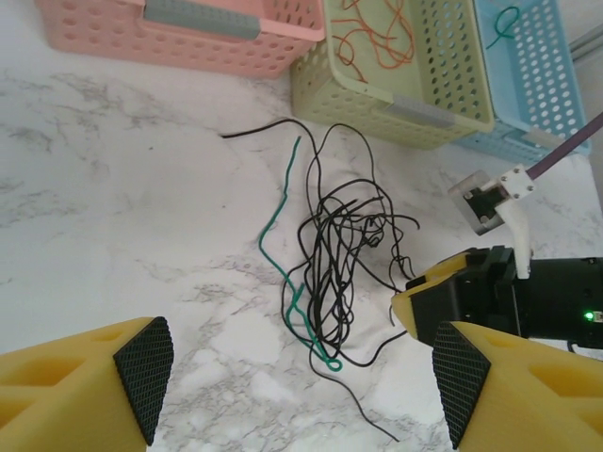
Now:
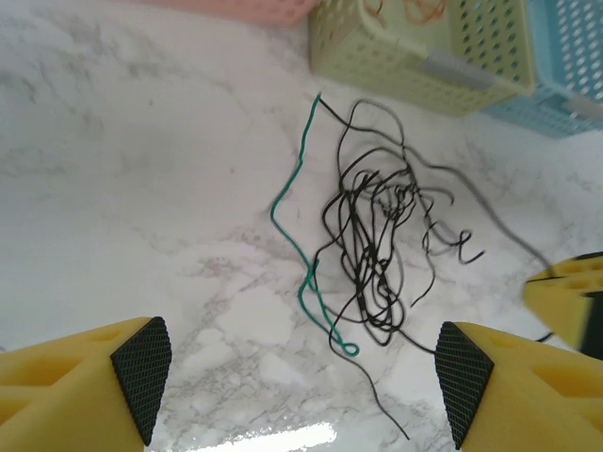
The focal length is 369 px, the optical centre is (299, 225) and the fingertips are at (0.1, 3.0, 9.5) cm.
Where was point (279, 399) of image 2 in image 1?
[270, 415]
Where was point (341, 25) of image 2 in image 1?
[317, 77]
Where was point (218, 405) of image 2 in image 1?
[213, 421]
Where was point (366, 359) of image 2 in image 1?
[350, 376]
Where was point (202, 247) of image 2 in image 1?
[197, 275]
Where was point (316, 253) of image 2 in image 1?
[301, 278]
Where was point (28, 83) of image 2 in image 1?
[46, 136]
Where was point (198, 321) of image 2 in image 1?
[194, 343]
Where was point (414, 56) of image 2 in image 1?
[382, 101]
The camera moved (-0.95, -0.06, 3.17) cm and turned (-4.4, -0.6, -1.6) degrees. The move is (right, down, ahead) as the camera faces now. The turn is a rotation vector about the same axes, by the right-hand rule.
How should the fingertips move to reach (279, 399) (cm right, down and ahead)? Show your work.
In image 1: (270, 415)
Lens distortion: small
Without the rotation = (270, 415) rotated by (4.4, 0.6, 1.6) degrees = (270, 380)
Shift in y = 380 - 399 = -19 px
Pixels from centre = 380 - 225 = 155 px
Depth = (focal length × move down - pixels from centre × move ahead) / shift = (369 × (-0.06) - 155 × 3.17) / (-19) = (-22.14 - 491.35) / (-19) = -513.49 / (-19) = 27.0 cm
Right of the camera ≈ -1.5 cm
Down from the camera ≈ 12.9 cm
From the fingertips = (right, down, depth) - fingertips = (-1.5, 12.9, 27.0) - (0.1, 3.0, 9.5) = (-1.6, 9.9, 17.5) cm
Between the fingers? no
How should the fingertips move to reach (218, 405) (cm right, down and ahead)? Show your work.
In image 1: (213, 421)
Lens distortion: small
Without the rotation = (213, 421) rotated by (4.4, 0.6, 1.6) degrees = (215, 383)
Shift in y = 383 - 405 = -22 px
Pixels from centre = 383 - 225 = 158 px
Depth = (focal length × move down - pixels from centre × move ahead) / shift = (369 × (-0.06) - 158 × 3.17) / (-22) = (-22.14 - 500.86) / (-22) = -523 / (-22) = 23.8 cm
Right of the camera = (x - centre x) × depth / focal length = (218 - 299) × 23.8 / 369 = -5.2 cm
Down from the camera = (y - centre y) × depth / focal length = (405 - 225) × 23.8 / 369 = 11.6 cm
From the fingertips = (right, down, depth) - fingertips = (-5.2, 11.6, 23.8) - (0.1, 3.0, 9.5) = (-5.3, 8.6, 14.3) cm
Between the fingers? no
